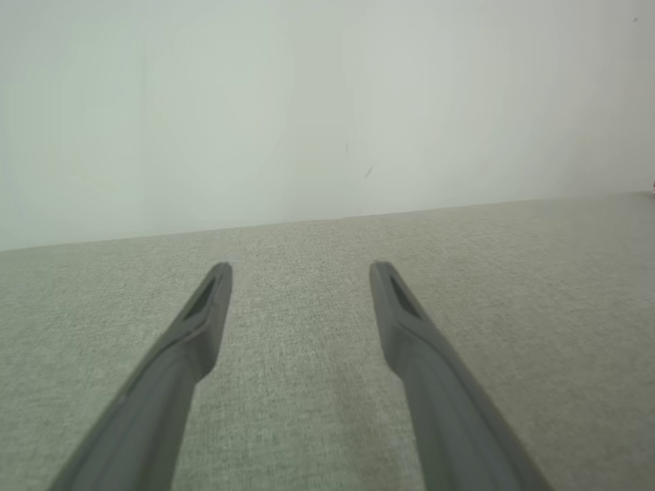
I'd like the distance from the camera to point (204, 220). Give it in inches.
Estimated at 17.6 inches.

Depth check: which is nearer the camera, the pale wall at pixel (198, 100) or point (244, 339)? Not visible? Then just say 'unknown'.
It's point (244, 339).

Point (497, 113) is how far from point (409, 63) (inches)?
It's about 6.0 inches.

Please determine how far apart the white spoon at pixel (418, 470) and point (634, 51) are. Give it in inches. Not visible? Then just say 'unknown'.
unknown

